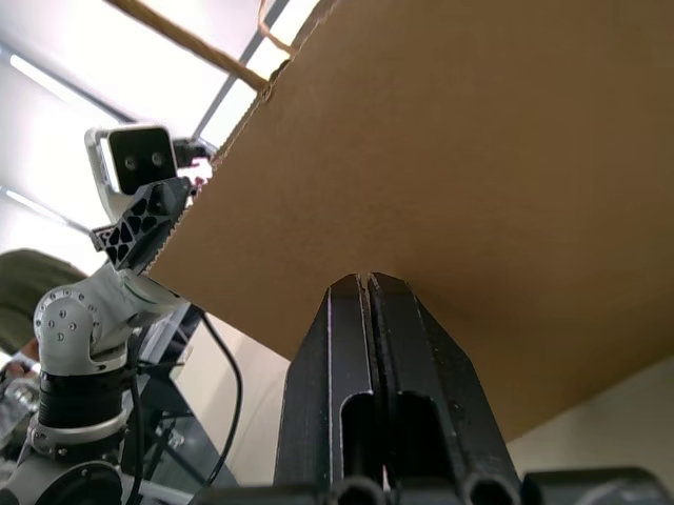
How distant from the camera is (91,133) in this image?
0.23 metres

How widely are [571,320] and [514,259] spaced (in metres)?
0.03

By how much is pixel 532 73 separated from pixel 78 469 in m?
0.36

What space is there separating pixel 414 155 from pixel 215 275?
6.1 cm

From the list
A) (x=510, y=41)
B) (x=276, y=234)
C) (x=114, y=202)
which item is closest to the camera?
(x=510, y=41)

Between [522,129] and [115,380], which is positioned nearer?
[522,129]

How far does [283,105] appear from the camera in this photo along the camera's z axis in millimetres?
86

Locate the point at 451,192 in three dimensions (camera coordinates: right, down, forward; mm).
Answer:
(26, -13, 92)

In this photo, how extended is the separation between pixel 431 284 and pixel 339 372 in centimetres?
4.8

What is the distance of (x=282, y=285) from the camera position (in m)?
0.11

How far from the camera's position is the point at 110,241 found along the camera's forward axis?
239 mm

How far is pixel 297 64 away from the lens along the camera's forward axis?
0.08m

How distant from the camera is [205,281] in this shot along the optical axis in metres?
0.12

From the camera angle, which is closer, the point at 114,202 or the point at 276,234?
the point at 276,234

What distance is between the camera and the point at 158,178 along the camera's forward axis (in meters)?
0.25

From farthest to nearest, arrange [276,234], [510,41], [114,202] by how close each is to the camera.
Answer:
[114,202] > [276,234] > [510,41]

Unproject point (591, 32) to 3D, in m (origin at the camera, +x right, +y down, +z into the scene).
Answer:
(0.046, -0.040, 0.074)

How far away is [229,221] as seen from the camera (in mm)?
104

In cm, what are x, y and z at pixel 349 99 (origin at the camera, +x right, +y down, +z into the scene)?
(0.3, -3.1, 8.4)

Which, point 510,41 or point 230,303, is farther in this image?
point 230,303

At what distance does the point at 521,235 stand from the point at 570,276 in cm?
1.7

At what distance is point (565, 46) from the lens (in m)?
0.07
